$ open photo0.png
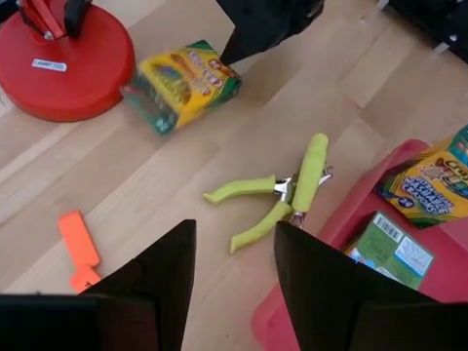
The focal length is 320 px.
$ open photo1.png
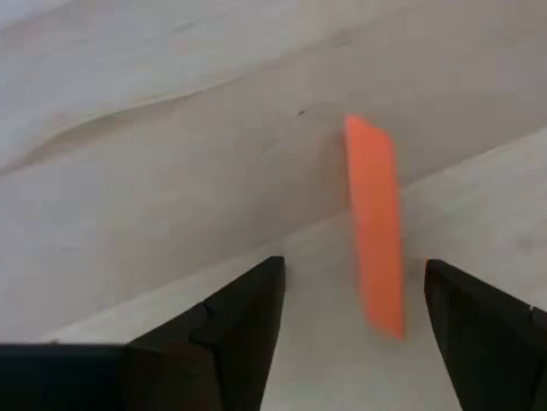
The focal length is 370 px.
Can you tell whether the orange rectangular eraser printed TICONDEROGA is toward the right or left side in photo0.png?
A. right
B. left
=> B
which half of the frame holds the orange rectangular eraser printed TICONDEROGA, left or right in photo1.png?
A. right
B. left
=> A
